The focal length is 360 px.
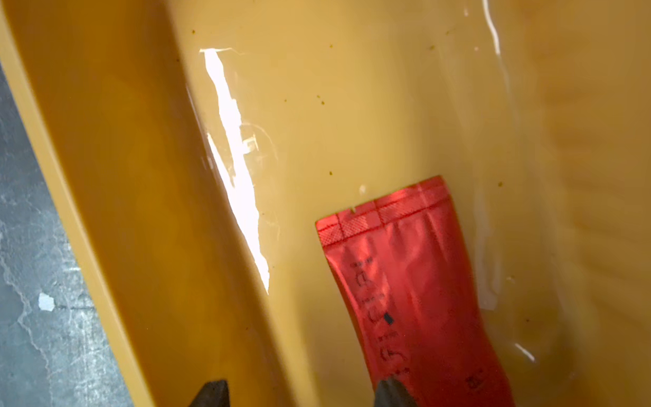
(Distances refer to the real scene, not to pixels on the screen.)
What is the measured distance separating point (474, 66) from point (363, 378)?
132 mm

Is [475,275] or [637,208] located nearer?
[637,208]

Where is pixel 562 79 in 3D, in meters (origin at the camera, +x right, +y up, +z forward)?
(0.081, 0.040, 0.129)

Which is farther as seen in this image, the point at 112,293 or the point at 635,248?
the point at 635,248

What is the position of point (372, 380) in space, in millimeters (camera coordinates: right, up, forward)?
(19, -68, 148)

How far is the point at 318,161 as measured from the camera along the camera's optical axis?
0.149 metres

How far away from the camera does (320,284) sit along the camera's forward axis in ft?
0.504

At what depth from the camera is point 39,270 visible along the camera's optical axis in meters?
0.150

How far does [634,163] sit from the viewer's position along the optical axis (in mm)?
113

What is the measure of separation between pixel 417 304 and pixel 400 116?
7.1cm

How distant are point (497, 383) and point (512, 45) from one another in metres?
0.126

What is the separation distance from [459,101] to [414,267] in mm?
65

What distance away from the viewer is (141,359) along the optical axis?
0.093 meters

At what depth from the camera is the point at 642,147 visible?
4.30 inches

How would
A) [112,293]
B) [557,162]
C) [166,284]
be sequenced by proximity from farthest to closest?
[557,162], [166,284], [112,293]

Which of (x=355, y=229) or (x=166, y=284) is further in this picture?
(x=355, y=229)

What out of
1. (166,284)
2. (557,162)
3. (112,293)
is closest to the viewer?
(112,293)

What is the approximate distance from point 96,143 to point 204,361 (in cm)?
7.5

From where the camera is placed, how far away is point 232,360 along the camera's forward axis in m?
0.134

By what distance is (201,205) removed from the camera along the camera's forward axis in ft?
0.459

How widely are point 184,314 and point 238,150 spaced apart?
0.065m

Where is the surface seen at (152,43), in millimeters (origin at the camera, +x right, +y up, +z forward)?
(-67, 58, 132)

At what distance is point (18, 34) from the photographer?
84 mm
